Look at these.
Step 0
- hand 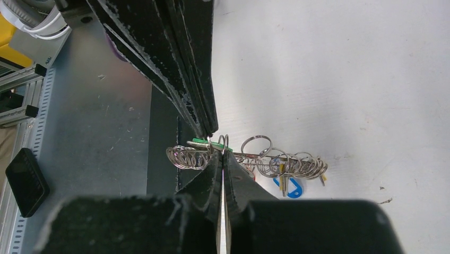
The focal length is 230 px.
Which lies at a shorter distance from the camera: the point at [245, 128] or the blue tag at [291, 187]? the blue tag at [291, 187]
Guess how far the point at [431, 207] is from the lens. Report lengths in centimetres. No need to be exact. about 26 cm
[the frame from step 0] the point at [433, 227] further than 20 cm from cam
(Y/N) Y
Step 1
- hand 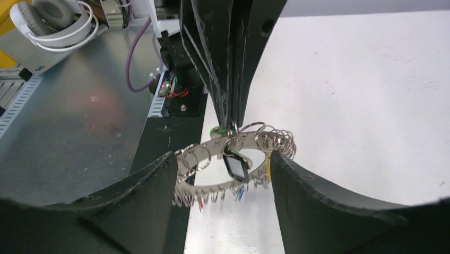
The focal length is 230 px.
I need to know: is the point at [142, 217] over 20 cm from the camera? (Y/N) N
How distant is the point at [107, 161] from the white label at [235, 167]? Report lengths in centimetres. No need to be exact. about 36 cm
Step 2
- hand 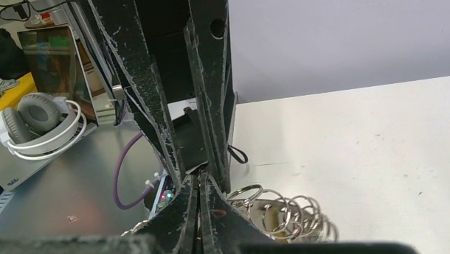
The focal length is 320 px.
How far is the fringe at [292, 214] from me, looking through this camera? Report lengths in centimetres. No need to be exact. about 45 cm
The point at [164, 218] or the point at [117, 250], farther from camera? the point at [164, 218]
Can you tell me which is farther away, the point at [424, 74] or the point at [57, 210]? the point at [424, 74]
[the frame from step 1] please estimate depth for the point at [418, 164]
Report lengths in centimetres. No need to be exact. about 38 cm
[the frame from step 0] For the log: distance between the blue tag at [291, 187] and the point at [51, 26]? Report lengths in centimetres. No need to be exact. about 69 cm
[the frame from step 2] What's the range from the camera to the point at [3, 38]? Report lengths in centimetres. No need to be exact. about 246 cm
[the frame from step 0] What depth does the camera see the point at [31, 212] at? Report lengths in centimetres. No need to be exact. about 49 cm
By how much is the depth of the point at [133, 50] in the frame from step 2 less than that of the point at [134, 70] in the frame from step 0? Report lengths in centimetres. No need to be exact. 36 cm
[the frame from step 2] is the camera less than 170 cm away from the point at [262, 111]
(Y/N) Y
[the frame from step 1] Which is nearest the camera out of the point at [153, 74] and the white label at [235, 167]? the white label at [235, 167]
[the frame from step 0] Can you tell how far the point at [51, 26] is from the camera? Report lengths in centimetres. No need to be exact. about 58 cm
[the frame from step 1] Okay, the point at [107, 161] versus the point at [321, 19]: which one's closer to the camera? the point at [107, 161]
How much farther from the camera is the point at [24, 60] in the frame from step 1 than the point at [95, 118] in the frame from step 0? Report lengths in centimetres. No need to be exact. 12 cm
